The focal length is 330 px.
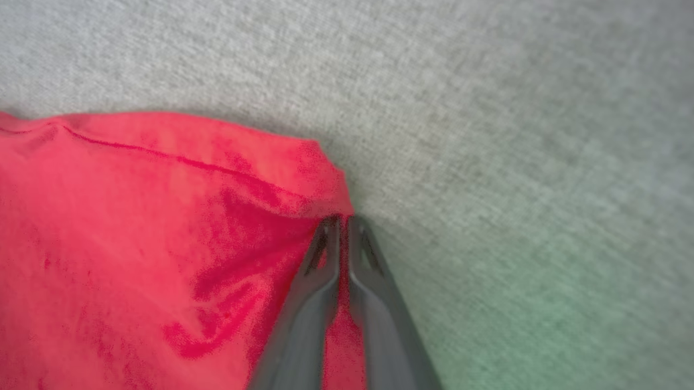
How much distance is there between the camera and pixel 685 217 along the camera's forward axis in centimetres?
6.4

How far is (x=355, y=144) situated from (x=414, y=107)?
0.051 feet

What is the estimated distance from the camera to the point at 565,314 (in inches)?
2.91

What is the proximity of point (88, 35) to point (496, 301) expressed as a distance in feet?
0.432

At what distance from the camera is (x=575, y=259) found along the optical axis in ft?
0.233

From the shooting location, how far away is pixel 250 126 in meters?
0.085

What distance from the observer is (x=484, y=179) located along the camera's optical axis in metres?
0.072

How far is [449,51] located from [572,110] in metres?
0.027

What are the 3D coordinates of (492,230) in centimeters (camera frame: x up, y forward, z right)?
(-0.8, 7.4, 3.2)

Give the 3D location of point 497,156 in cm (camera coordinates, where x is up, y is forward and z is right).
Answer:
(0.8, 7.1, 3.2)

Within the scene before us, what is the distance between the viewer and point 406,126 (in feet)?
0.242

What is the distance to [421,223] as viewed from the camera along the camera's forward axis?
0.078 meters

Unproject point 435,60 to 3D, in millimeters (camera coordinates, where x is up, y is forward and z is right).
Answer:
(28, 70, 18)

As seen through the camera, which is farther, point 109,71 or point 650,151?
point 109,71

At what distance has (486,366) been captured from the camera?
8.2 centimetres

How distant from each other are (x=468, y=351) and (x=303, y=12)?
91 millimetres

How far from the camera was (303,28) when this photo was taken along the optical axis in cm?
7.5

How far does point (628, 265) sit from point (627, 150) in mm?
24

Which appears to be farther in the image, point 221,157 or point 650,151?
point 221,157

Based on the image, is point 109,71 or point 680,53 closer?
point 680,53

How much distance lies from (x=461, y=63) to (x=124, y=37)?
8.8 cm
